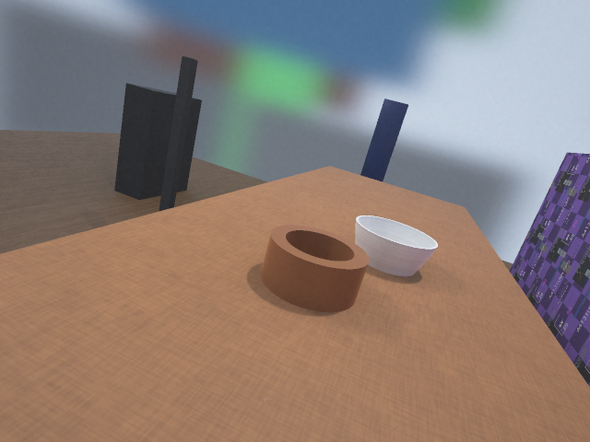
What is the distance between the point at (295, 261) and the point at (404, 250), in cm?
19 cm
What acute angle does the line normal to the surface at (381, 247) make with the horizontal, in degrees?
16 degrees
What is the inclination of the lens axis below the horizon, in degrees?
17 degrees
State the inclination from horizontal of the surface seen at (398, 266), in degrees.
70 degrees
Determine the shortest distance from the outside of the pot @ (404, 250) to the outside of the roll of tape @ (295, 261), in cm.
6 cm
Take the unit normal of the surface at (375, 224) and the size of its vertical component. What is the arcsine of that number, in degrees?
14 degrees
